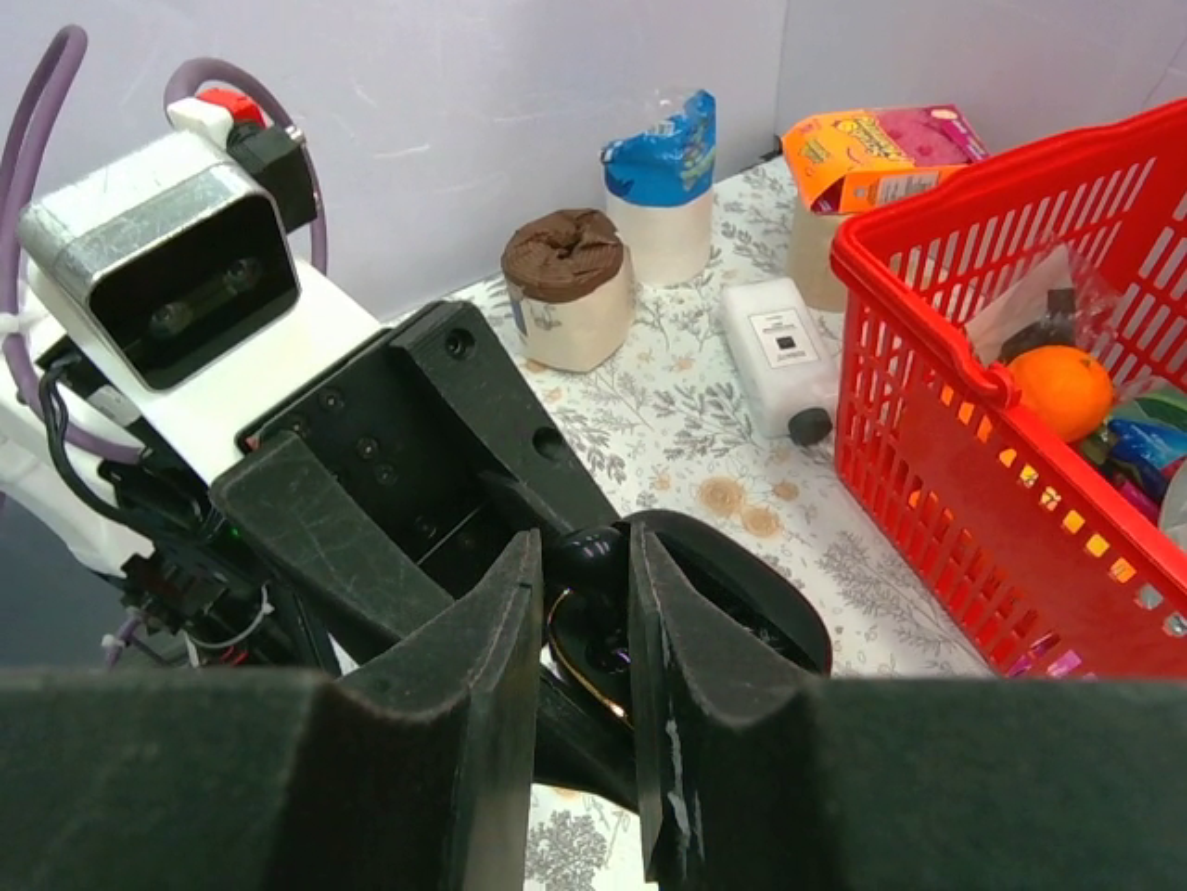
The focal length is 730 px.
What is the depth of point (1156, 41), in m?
0.544
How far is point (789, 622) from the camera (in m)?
0.138
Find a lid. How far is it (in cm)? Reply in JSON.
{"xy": [566, 251], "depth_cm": 66.2}
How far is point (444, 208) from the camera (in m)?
0.793
